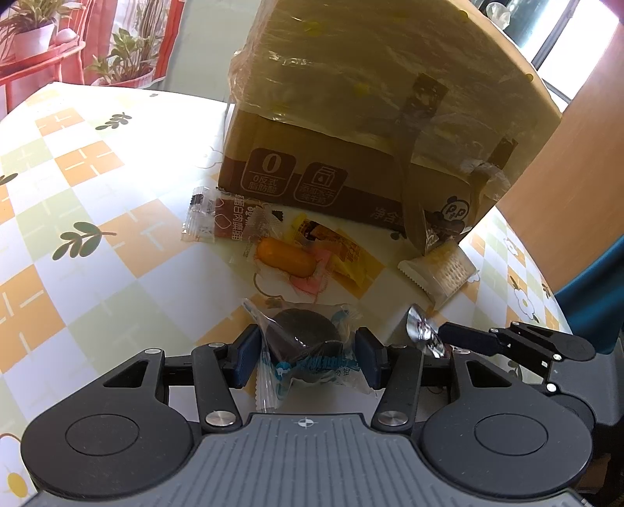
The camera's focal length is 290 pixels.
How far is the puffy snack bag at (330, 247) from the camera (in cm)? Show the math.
Actual span ≈ 6.9 cm
Edge pixels: (292, 224), (365, 270)
Span in pixels = √((365 - 292)² + (270 - 224)²) = 86 px
Depth = focal length · actual span / span in pixels = 290 · 6.9 / 86 = 23.3 cm
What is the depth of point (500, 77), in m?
0.14
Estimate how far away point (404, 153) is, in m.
0.20
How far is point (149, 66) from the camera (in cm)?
78.2
